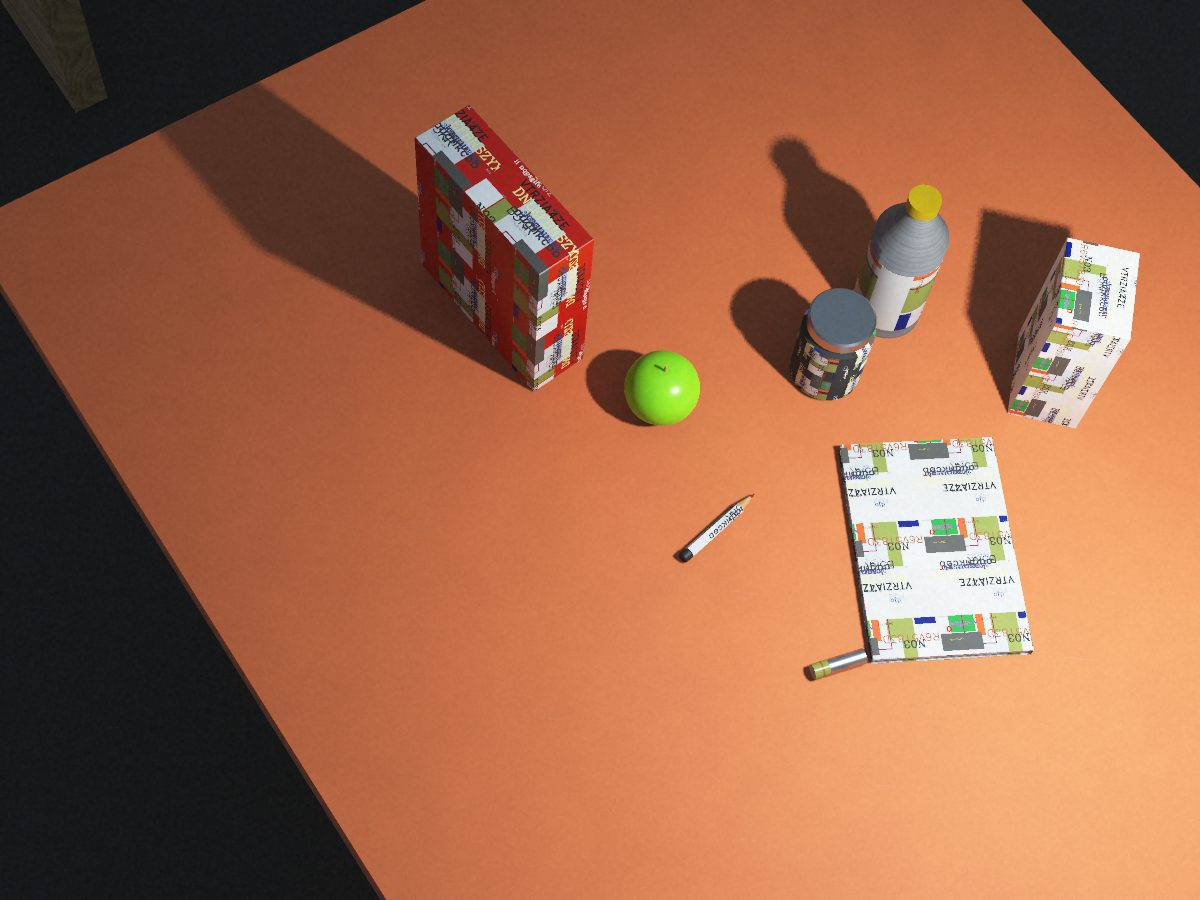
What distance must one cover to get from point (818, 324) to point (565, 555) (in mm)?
310

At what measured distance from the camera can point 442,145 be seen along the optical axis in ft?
5.361

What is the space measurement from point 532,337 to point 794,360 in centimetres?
25.7

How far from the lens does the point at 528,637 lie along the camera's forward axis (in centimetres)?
165.8

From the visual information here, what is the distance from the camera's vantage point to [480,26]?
195.7 cm

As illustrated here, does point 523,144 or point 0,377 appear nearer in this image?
point 523,144

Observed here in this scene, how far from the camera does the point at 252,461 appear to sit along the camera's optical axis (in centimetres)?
172.0

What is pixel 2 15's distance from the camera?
2809mm

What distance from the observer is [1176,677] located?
65.91 inches

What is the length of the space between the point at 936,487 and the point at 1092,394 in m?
0.165

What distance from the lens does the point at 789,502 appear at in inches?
68.13

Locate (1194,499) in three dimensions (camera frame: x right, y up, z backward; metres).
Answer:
(0.557, -0.046, -1.755)

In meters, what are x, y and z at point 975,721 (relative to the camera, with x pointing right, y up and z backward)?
(0.330, -0.238, -1.645)

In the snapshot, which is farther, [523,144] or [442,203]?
[523,144]

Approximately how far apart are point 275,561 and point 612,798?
0.369m

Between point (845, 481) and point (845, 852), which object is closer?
point (845, 852)

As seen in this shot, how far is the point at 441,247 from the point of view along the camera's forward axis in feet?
5.727
